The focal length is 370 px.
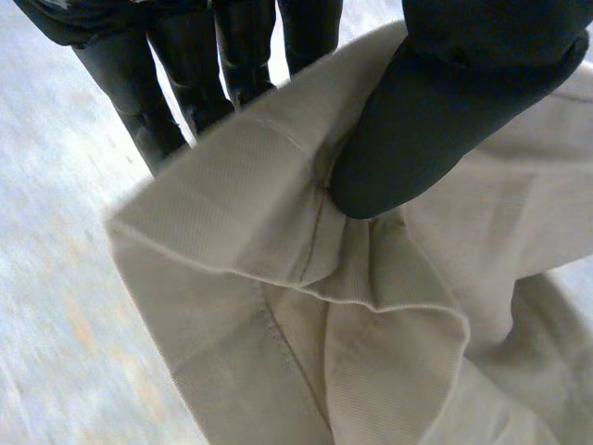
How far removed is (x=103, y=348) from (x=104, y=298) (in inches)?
3.20

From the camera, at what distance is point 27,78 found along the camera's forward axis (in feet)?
2.498

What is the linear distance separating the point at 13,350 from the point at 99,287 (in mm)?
152

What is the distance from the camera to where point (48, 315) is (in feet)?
1.966

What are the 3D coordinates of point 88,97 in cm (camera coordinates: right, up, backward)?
(-44.3, 27.1, -76.5)

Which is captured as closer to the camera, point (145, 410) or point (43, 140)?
point (145, 410)

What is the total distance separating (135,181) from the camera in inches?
27.75

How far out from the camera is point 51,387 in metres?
0.563

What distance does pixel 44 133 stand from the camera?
0.721 metres

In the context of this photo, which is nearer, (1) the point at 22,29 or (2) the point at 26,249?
(2) the point at 26,249

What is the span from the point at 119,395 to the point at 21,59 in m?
0.729

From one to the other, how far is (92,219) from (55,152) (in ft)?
0.550

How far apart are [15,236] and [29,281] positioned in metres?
0.090

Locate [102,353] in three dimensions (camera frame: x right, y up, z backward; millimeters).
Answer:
(-319, -209, -590)

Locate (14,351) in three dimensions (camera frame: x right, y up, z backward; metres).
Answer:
(-0.450, -0.201, -0.573)

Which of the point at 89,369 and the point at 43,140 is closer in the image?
the point at 89,369

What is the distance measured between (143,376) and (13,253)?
1.038 feet

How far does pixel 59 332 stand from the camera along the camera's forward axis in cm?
59.2

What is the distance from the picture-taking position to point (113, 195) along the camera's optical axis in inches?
27.19

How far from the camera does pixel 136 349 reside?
0.599 m

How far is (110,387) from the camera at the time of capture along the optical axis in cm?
57.4
